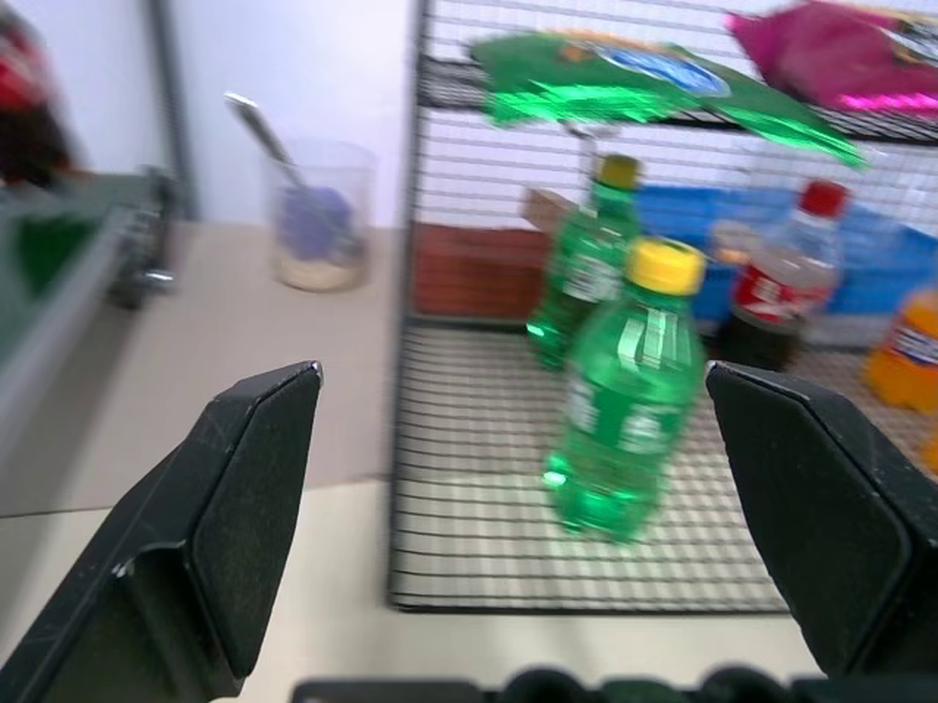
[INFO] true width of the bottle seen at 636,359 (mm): 57
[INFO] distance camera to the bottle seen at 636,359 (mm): 257
